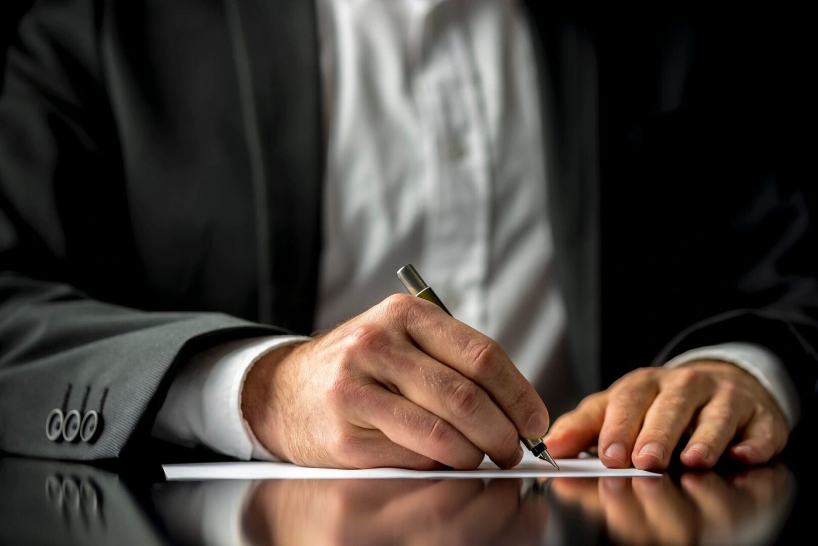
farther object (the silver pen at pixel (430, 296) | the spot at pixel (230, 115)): spot at pixel (230, 115)
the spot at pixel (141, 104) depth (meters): 0.924
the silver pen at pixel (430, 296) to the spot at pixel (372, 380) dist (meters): 0.058
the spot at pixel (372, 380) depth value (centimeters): 60.5
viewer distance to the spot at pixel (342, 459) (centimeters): 61.7
